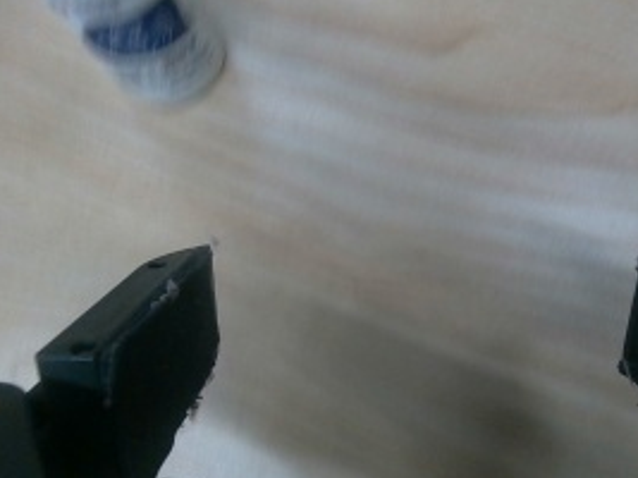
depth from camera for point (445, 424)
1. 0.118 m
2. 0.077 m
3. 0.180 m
1
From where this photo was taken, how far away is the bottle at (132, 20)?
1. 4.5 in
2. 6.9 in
1
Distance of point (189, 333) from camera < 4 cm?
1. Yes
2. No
2
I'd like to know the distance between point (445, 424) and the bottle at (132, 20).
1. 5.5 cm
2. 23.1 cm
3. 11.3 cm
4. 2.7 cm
3
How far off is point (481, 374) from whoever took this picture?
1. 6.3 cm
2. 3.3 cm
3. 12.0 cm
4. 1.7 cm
3
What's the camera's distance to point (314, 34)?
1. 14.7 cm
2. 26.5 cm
1
